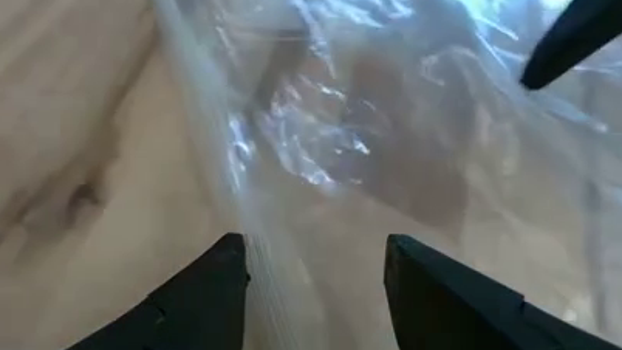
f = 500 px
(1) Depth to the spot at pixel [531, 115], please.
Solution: Roughly 18.3 cm from the viewpoint.
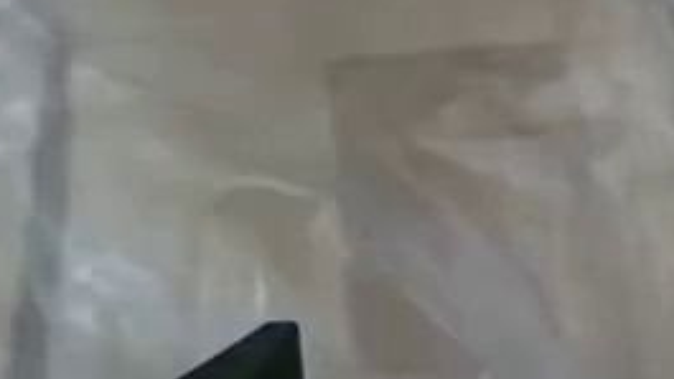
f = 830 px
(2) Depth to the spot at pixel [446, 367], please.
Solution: Roughly 12.8 cm from the viewpoint.
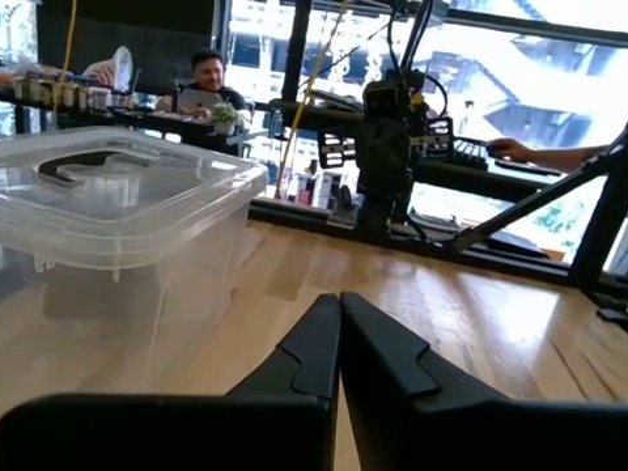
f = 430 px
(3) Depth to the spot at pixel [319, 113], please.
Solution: Roughly 61.0 cm from the viewpoint.
